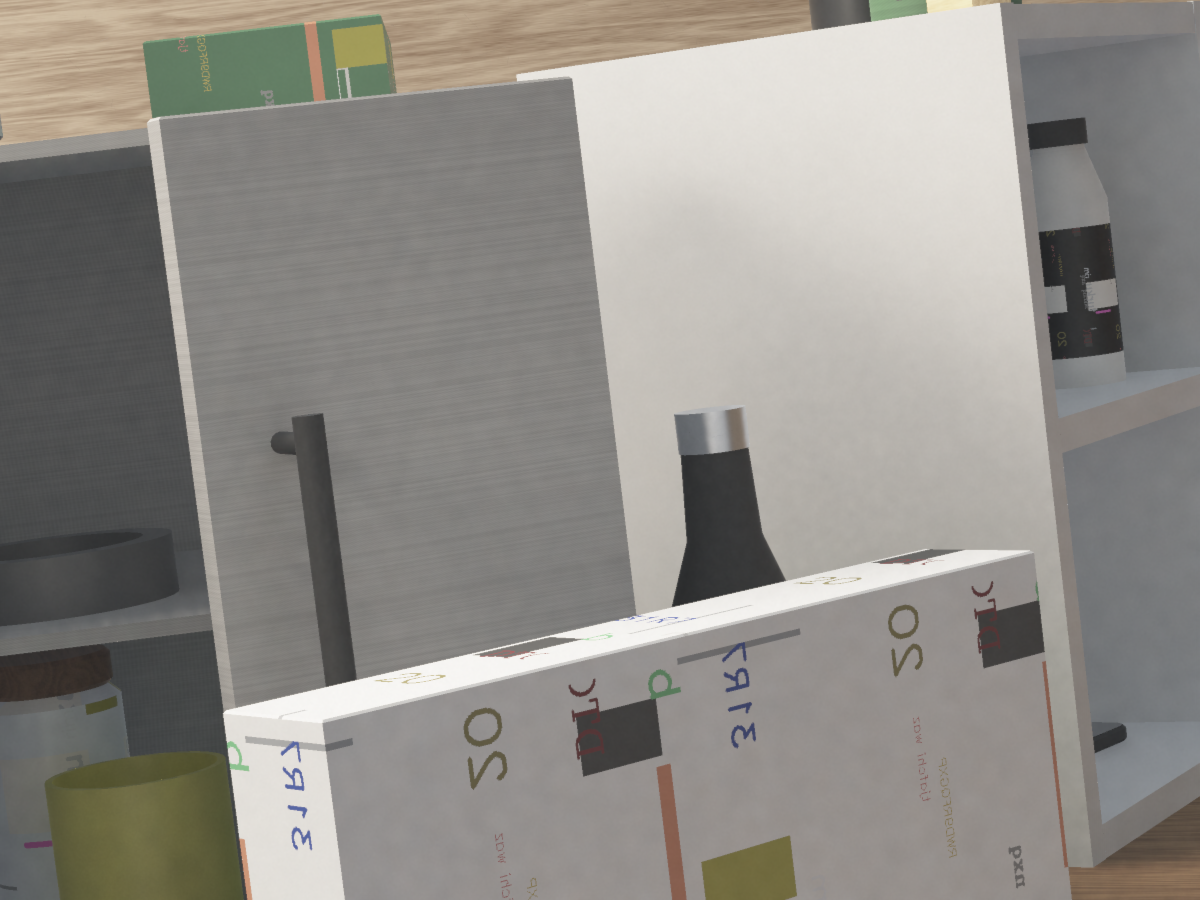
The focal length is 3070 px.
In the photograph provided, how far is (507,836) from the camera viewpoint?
90.3cm

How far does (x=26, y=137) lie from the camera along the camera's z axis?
14.067 feet

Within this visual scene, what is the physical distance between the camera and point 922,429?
139.5cm

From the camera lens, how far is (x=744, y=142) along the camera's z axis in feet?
4.665

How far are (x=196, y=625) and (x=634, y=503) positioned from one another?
14.77 inches

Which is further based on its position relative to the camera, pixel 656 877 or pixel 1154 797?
pixel 1154 797

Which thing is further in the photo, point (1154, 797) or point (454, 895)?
point (1154, 797)

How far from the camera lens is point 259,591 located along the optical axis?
1071 mm

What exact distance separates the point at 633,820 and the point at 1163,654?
74.0cm

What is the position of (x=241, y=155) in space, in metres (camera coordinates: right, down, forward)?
(-0.124, -0.102, 1.065)

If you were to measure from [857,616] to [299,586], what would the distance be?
0.677 ft

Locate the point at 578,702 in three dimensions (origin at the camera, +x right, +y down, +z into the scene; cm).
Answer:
(-0.6, 7.6, 92.1)

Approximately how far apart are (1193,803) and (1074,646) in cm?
15.7

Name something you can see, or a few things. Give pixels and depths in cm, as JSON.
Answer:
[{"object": "box", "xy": [270, 66], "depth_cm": 117.6}]

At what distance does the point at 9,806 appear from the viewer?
4.246ft

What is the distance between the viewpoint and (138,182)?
4.539 ft

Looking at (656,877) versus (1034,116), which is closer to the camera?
(656,877)

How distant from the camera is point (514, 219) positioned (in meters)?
1.110
